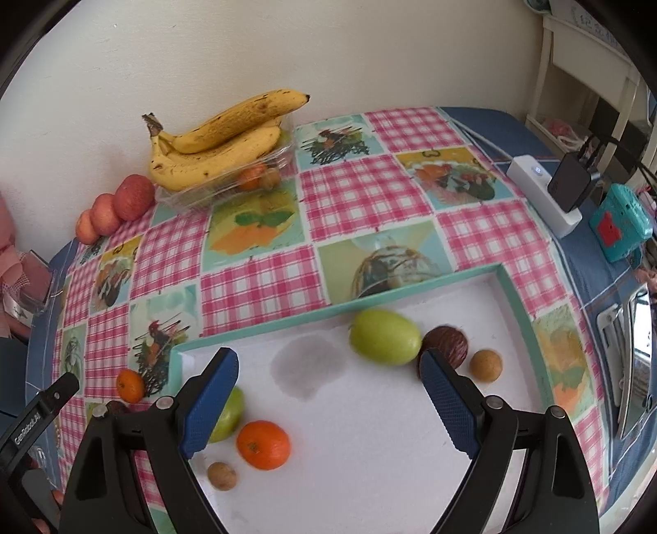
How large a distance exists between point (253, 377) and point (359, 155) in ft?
0.935

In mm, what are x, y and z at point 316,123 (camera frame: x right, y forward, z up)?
(-17, 344, 252)

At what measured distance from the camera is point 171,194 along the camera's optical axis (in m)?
0.240

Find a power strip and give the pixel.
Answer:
(546, 195)

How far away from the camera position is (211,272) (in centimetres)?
24.0

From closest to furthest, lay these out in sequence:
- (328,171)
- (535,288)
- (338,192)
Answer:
(535,288) < (338,192) < (328,171)

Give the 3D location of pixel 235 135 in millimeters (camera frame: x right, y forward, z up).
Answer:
(-116, 265, 187)

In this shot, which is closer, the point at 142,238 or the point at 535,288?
the point at 535,288

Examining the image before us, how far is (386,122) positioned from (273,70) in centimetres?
18.9

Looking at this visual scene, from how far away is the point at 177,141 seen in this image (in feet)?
0.777

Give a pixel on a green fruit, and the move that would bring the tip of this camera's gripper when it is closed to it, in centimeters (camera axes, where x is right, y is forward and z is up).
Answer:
(385,336), offset (3.7, 3.0, 0.1)

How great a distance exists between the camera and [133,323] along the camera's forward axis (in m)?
0.236

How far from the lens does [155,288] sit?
0.247 m

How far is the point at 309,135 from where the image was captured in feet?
1.098

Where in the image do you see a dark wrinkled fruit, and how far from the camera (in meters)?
(445,343), 0.152 meters

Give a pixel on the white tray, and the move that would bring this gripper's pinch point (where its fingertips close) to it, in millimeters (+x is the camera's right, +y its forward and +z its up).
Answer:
(410, 289), offset (60, 50, 31)

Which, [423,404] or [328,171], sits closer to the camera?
[423,404]

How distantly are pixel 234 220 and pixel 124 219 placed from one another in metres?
0.240

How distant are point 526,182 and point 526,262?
0.386 feet

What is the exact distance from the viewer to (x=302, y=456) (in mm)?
157

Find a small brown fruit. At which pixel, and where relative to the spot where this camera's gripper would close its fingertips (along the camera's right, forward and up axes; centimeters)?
(486,365), offset (11.2, 1.8, -2.3)

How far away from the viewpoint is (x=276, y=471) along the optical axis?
153 mm
